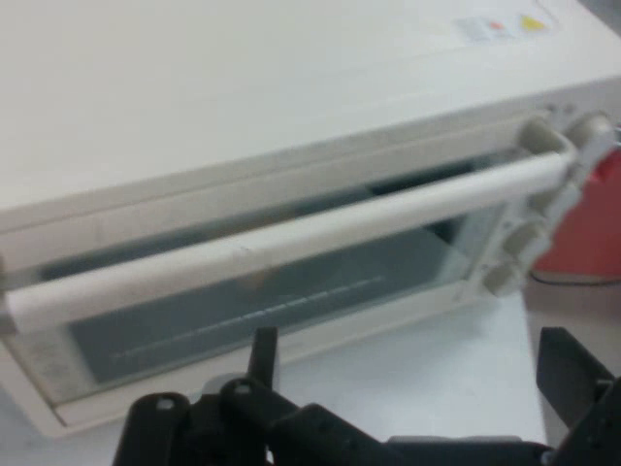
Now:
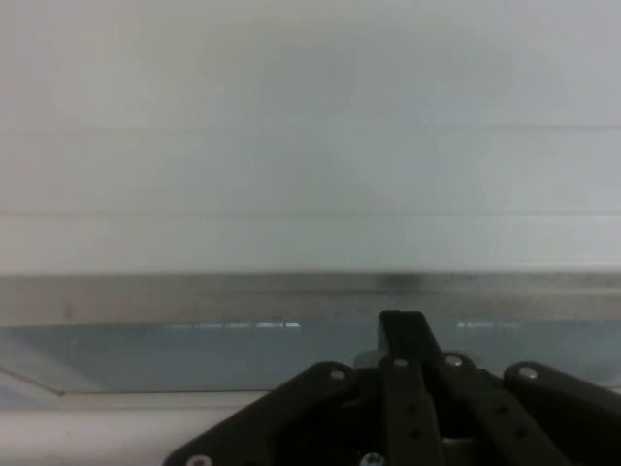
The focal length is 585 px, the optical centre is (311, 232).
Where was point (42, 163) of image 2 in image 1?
[64, 141]
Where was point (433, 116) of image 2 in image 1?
[285, 77]
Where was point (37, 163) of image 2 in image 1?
[61, 142]
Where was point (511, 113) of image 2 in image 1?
[326, 68]
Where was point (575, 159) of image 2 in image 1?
[366, 82]
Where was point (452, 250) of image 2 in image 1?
[318, 132]
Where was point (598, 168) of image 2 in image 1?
[378, 83]
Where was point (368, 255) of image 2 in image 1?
[274, 143]
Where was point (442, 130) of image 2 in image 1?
[293, 82]
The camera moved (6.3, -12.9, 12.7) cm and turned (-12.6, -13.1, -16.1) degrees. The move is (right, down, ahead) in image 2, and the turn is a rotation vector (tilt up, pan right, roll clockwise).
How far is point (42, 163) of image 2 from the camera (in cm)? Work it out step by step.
Same point in image 1: (64, 141)
Lens distortion: small
Corrected for the turn = (64, 141) rotated by (12.6, 13.1, 16.1) degrees = (250, -35)
Parallax in x = 250 - 42 = 208 px
Pixels from centre = 250 - 311 = -61 px
Depth = (focal length * move right - pixels from centre * move ahead) / parallax = (585 * 6.3 - (-61) * 12.7) / 208 = (3685.5 - (-774.7)) / 208 = 4460.2 / 208 = 21.4 cm
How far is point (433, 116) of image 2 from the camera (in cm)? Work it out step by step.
Same point in image 1: (285, 77)
Lens distortion: small
Corrected for the turn = (285, 77) rotated by (12.6, 13.1, 16.1) degrees = (492, -58)
Parallax in y = -58 - 116 = -174 px
Pixels from centre = -58 - 232 = -290 px
Depth = (focal length * move down - pixels from centre * move ahead) / parallax = (585 * (-12.9) - (-290) * 12.7) / (-174) = (-7546.5 - (-3683)) / (-174) = -3863.5 / (-174) = 22.2 cm
